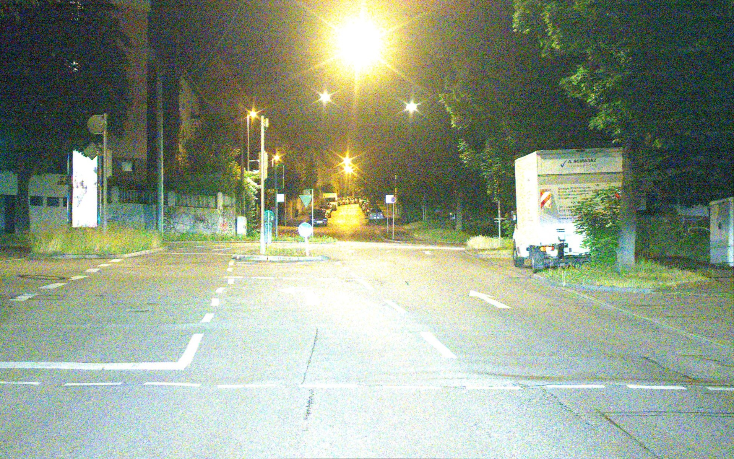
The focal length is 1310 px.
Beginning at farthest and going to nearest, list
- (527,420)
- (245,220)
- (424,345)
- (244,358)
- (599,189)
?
(245,220), (599,189), (424,345), (244,358), (527,420)

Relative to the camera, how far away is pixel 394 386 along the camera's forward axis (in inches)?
461

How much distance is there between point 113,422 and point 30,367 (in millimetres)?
3507

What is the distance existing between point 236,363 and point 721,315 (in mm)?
9136

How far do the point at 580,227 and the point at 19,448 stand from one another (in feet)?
79.7

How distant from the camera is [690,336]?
16.8 metres

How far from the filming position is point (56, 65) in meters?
48.3

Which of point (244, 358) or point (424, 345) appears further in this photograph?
point (424, 345)

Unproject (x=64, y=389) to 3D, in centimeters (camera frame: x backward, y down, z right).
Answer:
(-1133, 141, -260)

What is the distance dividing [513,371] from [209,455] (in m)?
5.05

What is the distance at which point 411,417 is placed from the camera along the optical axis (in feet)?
32.6

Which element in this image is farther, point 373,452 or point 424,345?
point 424,345

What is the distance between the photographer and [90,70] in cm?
5047

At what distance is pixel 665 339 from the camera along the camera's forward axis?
16.3 m

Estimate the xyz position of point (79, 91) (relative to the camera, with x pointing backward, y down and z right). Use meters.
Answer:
(-48.67, -4.92, -10.60)

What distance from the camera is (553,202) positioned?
31.4 meters

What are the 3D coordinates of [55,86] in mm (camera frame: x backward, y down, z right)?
(-48430, -5087, -11427)

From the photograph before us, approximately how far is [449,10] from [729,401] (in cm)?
3499

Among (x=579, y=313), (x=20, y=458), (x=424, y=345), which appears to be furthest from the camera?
(x=579, y=313)

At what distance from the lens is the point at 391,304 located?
21602 mm

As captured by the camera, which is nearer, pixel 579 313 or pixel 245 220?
pixel 579 313

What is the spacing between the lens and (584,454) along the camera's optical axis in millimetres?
8400

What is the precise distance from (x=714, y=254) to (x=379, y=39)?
17008 mm
